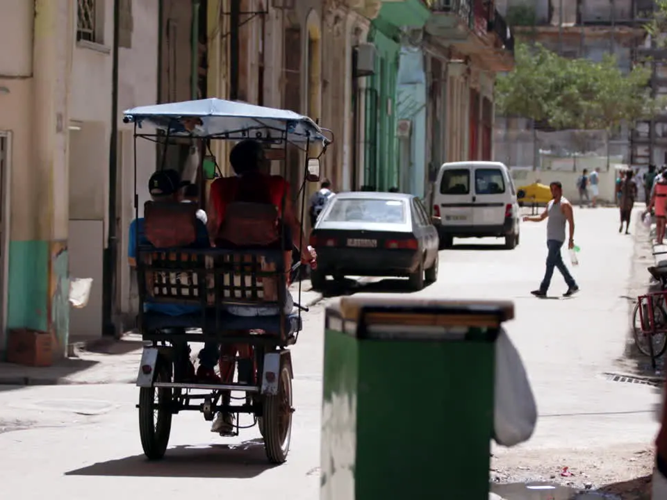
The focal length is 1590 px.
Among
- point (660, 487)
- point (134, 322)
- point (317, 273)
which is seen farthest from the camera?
point (317, 273)

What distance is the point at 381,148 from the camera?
1493 inches

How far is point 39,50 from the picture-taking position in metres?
14.8

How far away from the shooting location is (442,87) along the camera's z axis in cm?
4830

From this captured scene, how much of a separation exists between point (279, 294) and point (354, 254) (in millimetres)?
13035

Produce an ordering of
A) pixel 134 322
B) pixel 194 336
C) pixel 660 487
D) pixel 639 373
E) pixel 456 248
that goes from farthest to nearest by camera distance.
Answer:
pixel 456 248 > pixel 134 322 > pixel 639 373 > pixel 194 336 > pixel 660 487

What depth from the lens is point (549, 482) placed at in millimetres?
8518

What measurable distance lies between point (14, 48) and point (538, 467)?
776 cm

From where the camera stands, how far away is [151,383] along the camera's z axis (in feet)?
29.5

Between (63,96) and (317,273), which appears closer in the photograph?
(63,96)

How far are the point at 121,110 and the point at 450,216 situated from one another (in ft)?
56.6

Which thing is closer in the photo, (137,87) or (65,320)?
(65,320)

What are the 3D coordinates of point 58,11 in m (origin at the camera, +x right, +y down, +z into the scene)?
(-2.57, -2.22, 14.85)

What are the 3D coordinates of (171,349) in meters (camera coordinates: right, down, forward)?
(-0.94, 0.58, 9.23)

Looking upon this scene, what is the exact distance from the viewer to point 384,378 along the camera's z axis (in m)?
5.24

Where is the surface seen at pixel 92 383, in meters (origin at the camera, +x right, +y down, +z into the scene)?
(-2.01, 1.12, 13.28)

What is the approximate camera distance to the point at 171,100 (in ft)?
69.1

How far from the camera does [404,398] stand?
525 cm

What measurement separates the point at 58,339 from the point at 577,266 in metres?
14.9

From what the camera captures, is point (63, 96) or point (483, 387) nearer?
point (483, 387)

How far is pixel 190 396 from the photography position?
937cm

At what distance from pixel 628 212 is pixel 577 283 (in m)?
17.2

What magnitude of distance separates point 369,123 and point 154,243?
88.9 ft
